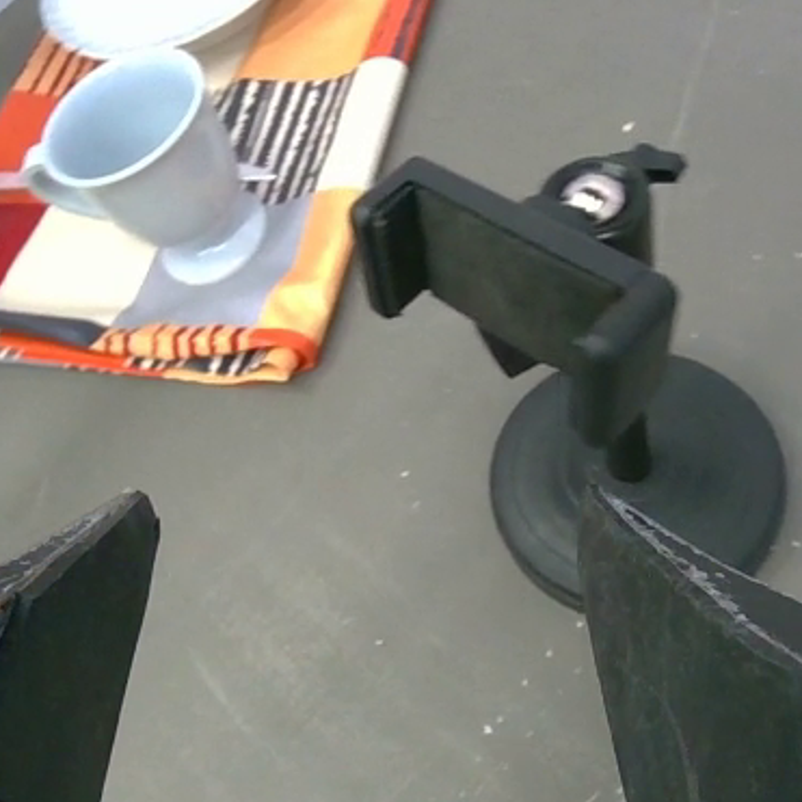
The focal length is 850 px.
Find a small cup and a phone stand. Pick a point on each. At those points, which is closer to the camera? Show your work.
Small cup: at (91, 161), depth ≈ 41.8 cm
Phone stand: at (552, 275), depth ≈ 17.3 cm
Compare the depths: 17.3 < 41.8
Closer to the camera: phone stand
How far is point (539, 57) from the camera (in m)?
0.47
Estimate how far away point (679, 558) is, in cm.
10.9
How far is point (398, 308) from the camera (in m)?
0.21
